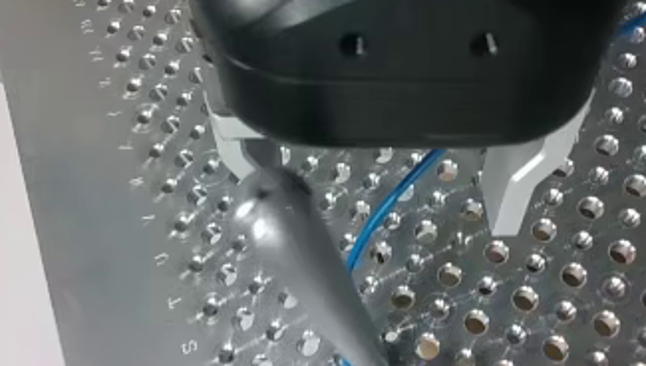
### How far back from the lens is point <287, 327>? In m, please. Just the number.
0.233

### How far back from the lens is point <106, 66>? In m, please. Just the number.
0.305

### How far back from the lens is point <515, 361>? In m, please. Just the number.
0.213

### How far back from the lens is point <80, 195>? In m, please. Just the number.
0.275

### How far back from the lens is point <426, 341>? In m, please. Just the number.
0.221

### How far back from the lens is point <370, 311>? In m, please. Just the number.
0.230

